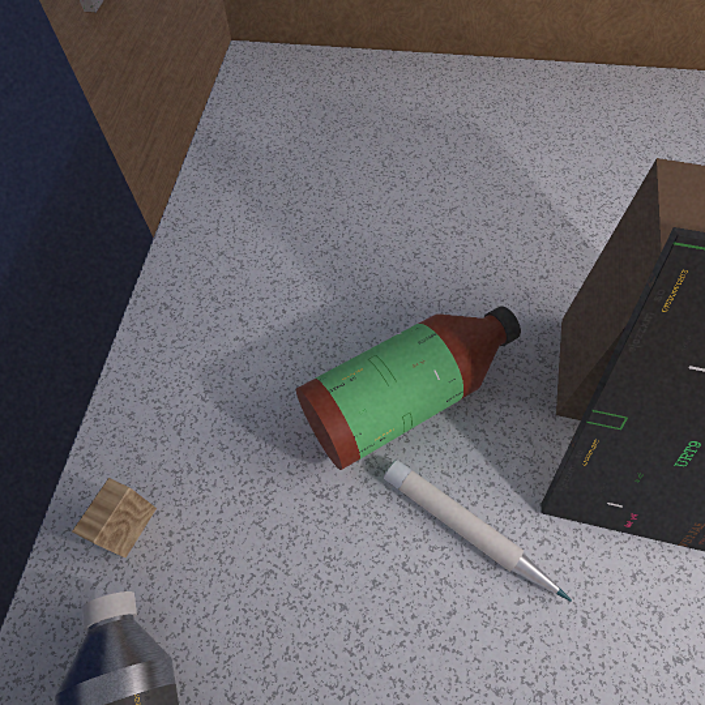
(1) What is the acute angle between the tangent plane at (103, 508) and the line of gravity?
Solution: 90°
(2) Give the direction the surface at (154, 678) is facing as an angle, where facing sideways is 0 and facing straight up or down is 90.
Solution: 31°
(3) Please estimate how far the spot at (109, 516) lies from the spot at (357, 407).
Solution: 6.8 inches
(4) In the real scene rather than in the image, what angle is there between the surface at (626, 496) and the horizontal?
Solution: 67°
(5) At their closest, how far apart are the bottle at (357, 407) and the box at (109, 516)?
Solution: 5.0 inches
